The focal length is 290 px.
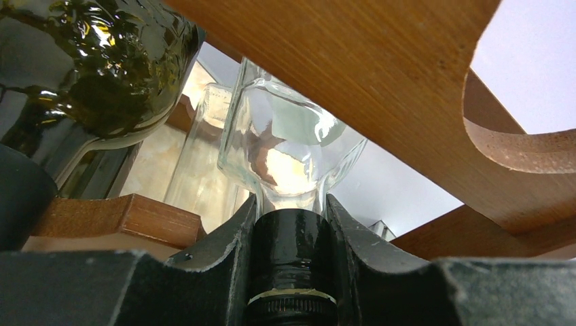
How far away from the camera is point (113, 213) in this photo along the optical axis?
0.098 m

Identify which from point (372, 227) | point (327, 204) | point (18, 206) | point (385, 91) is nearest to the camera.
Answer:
point (385, 91)

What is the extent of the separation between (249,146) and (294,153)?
0.064 feet

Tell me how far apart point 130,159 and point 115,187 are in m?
0.025

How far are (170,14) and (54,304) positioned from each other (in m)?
0.128

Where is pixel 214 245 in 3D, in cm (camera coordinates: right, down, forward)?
(-2.2, 2.3, 8.2)

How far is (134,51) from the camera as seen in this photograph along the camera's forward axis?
0.109 m

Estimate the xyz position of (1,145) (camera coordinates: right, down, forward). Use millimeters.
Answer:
(-80, -5, 80)

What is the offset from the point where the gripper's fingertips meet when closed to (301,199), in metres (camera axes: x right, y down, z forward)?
(0.003, -0.005, -0.030)

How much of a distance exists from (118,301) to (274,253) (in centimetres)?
7.1

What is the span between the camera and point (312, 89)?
5.9cm

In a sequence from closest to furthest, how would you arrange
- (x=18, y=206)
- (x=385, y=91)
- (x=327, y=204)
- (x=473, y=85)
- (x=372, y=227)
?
(x=385, y=91) → (x=18, y=206) → (x=327, y=204) → (x=473, y=85) → (x=372, y=227)

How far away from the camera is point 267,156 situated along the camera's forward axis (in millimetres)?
123

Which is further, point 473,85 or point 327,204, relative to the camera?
point 473,85

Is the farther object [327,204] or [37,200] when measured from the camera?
[327,204]

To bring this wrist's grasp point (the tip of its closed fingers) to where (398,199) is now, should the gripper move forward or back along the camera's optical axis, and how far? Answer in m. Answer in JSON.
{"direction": "forward", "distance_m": 0.334}

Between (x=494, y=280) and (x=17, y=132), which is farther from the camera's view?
(x=17, y=132)

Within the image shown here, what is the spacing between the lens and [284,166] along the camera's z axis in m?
0.123

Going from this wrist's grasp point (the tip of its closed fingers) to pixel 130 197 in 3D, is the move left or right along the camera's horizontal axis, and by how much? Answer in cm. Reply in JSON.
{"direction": "left", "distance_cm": 5.6}

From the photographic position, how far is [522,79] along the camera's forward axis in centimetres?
35.8

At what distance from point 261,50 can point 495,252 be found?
11.3 cm

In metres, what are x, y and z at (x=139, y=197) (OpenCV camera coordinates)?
(-0.053, 0.012, 0.102)

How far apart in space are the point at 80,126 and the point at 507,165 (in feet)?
0.431

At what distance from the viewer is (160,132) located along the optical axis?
1.033 feet

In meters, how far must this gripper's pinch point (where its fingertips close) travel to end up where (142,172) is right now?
0.190

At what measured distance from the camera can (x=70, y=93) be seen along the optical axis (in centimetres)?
9.6

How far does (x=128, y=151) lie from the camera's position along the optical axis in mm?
211
